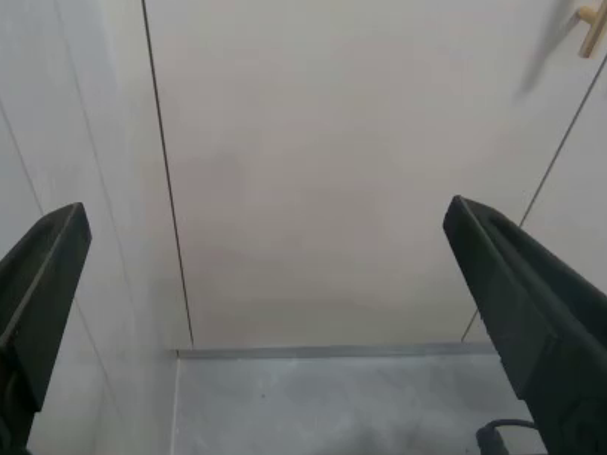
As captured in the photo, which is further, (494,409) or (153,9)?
(494,409)

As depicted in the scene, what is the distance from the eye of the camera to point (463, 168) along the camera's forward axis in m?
0.658

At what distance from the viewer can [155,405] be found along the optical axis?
650 mm

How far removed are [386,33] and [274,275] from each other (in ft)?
1.233

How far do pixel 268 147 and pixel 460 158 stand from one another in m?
0.244

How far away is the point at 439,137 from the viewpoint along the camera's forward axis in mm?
620

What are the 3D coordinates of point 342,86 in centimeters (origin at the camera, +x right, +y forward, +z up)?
(4.2, 55.7, 15.7)

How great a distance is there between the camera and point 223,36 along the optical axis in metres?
0.501

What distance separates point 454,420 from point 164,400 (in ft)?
1.519

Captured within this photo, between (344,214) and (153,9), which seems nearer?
(153,9)

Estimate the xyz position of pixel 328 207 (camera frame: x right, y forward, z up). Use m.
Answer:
(0.031, 0.668, 0.027)

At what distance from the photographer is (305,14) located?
1.634ft

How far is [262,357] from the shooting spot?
0.859 m

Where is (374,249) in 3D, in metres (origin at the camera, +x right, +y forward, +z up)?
(0.101, 0.734, -0.032)

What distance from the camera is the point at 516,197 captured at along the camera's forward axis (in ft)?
2.335

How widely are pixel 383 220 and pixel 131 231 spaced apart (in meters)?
0.343

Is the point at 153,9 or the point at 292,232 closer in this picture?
the point at 153,9

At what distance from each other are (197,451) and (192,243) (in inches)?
13.06

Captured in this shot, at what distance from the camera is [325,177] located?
24.99 inches

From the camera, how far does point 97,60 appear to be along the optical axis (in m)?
0.461

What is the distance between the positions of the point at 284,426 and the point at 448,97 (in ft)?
1.775
